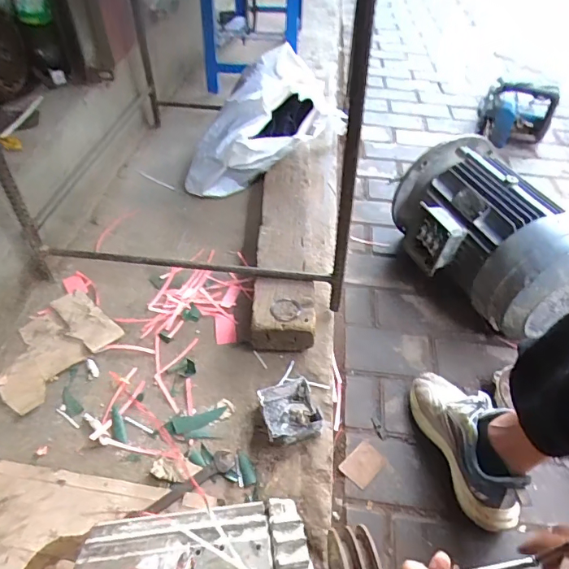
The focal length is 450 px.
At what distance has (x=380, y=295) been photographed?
1079 mm

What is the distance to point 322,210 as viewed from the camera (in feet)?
3.27

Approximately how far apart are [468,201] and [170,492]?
2.594ft

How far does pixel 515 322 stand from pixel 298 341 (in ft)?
1.57

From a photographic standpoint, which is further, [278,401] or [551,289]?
[551,289]

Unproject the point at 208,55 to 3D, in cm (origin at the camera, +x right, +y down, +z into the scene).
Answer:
(-28.8, -86.7, 172.2)

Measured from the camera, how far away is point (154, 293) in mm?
818

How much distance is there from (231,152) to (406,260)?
20.21 inches

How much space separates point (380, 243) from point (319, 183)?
0.846ft

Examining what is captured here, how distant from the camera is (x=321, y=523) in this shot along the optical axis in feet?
1.82

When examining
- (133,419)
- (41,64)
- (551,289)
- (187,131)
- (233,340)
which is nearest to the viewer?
(133,419)

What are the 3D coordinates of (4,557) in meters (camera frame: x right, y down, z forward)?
(-0.316, 0.308, 0.513)

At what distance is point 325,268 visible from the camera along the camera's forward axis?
86.5 cm

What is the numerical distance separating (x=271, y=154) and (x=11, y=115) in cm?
52.9

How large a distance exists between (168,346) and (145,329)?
5.7 centimetres

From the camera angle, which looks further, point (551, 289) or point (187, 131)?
point (187, 131)

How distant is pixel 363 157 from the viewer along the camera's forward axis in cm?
155.6

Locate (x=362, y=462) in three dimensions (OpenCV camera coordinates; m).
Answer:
(0.135, 0.309, 0.790)

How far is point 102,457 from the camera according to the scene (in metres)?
0.60

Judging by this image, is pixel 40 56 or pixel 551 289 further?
pixel 40 56

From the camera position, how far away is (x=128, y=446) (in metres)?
0.61

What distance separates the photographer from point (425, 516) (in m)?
0.73

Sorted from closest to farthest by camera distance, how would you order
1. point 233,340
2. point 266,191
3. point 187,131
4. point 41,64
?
point 233,340 → point 266,191 → point 41,64 → point 187,131
